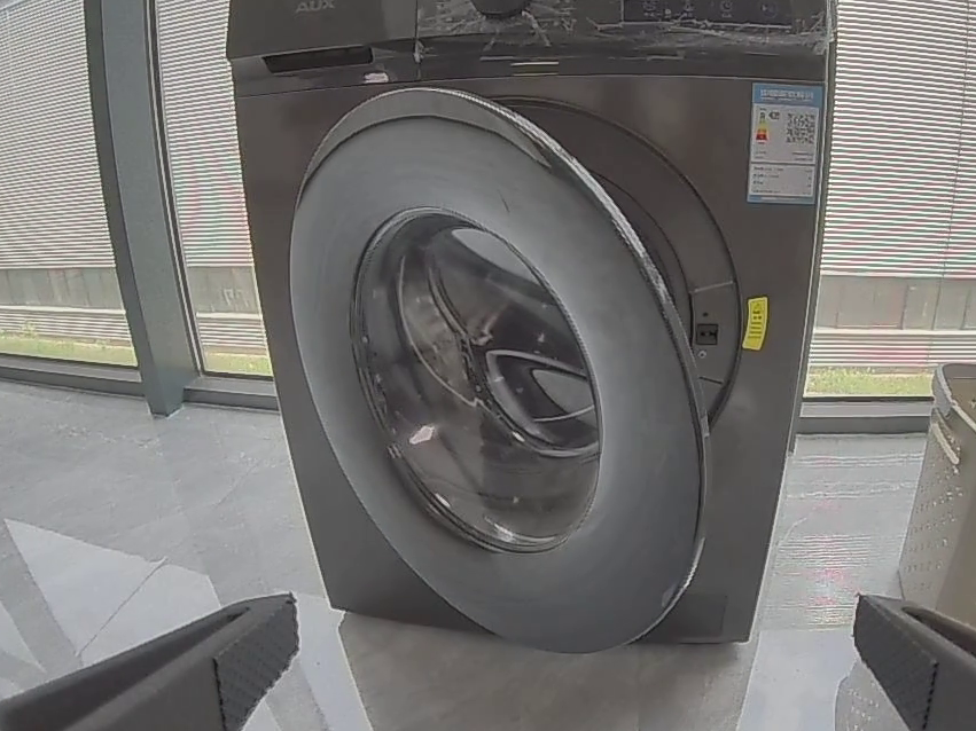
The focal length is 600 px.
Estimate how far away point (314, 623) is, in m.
0.77
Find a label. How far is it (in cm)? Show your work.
Pixel: (783, 110)
Endpoints: (782, 203), (788, 85)
Size in pixels = √((788 − 782)² + (203 − 85)²) = 118 px
Actual size ≈ 10.8 cm
Depth = focal length × actual size / size in pixels = 600 × 10.8 / 118 = 54.9 cm
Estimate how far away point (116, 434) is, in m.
1.24
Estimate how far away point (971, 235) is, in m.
1.12
